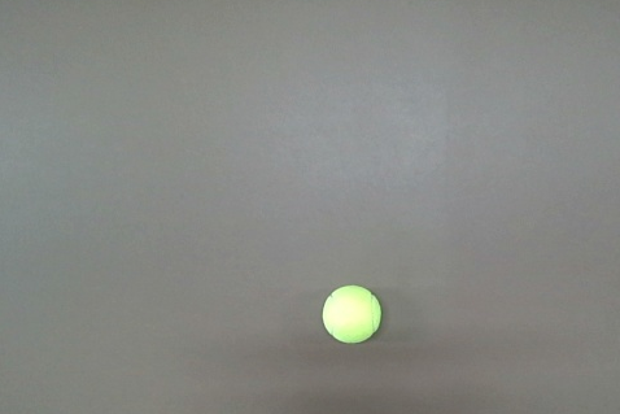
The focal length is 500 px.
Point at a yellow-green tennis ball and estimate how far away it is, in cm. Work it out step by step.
Location: (352, 313)
Edge pixels: (323, 314), (380, 314)
Apparent size = 380 - 323 = 57 px
Real size ≈ 6.4 cm
Distance = focal length * real size / apparent size = 500 * 6.4 / 57 = 56.1 cm
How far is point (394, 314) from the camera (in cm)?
60.8
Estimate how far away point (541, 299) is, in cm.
59.9
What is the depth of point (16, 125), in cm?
59.8
